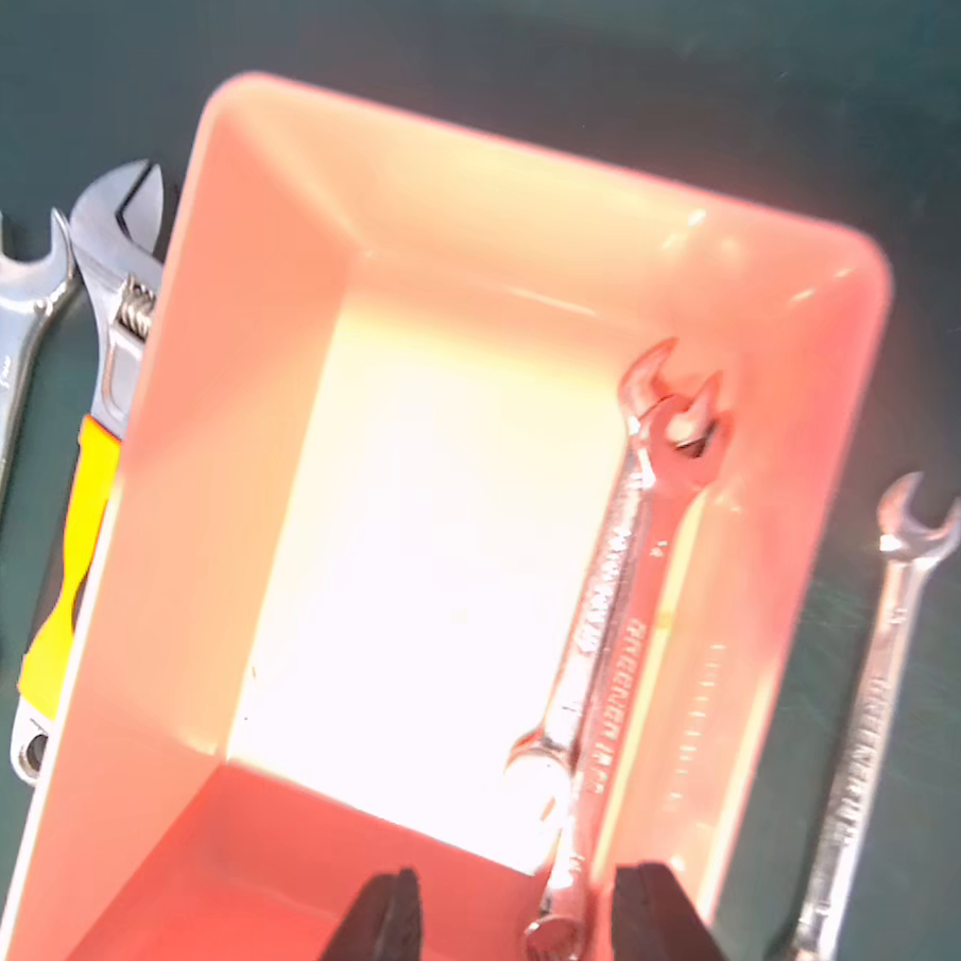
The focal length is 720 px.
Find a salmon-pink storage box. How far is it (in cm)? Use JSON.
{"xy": [419, 289], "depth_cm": 24.3}
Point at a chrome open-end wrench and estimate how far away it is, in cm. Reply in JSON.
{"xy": [674, 470], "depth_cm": 23.6}
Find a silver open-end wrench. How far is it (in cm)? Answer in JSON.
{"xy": [30, 289], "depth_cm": 25.5}
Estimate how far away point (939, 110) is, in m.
0.23
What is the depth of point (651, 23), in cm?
23.7
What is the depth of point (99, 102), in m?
0.26
